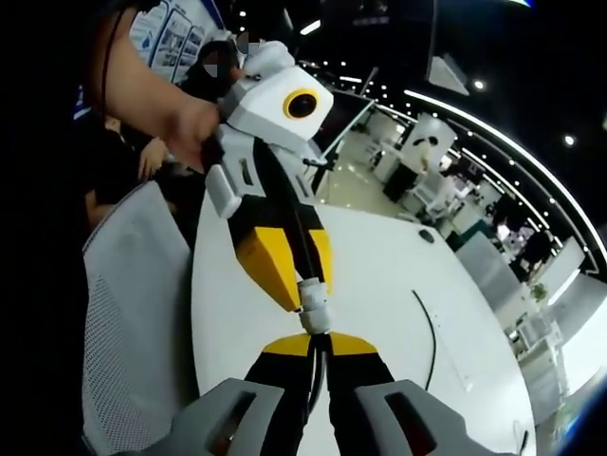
Query: Figure out whether pixel (440, 88) or pixel (208, 164) is nearer the camera.
Result: Pixel (208, 164).
Query: Figure out whether pixel (235, 358) or pixel (437, 283) is nearer the camera.
Result: Pixel (235, 358).
Query: Figure out whether pixel (174, 358) or pixel (422, 219) is nearer the camera.
Result: Pixel (174, 358).
Query: What's the range from the camera to pixel (191, 117), in millimeters? Roughly is fine.
Result: 123 mm.
Query: Give me the direct distance from pixel (422, 219) to pixel (208, 164). [millimeters] Roughly is fine.
Result: 3219 mm.
